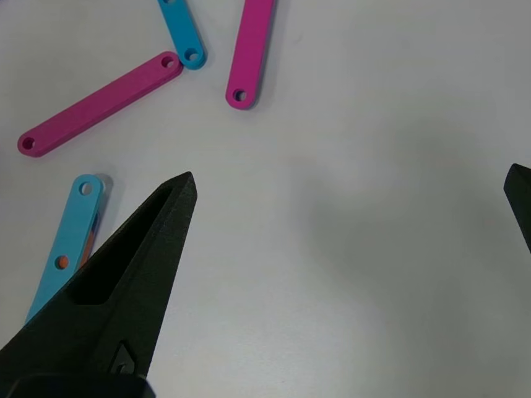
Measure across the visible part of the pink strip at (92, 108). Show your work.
Real size ≈ 12.6 cm
Edges: (20, 151), (178, 59)
Apparent size = √((178 − 20)² + (151 − 59)²) = 183 px
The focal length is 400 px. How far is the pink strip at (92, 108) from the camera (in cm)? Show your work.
Distance from the camera = focal length × real size / apparent size = 400 × 12.6 / 183 = 27.5 cm
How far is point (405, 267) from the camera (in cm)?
25.8
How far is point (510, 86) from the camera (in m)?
0.280
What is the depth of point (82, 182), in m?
0.267
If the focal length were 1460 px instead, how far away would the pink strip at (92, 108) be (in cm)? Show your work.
Distance from the camera = focal length × real size / apparent size = 1460 × 12.6 / 183 = 100.5 cm
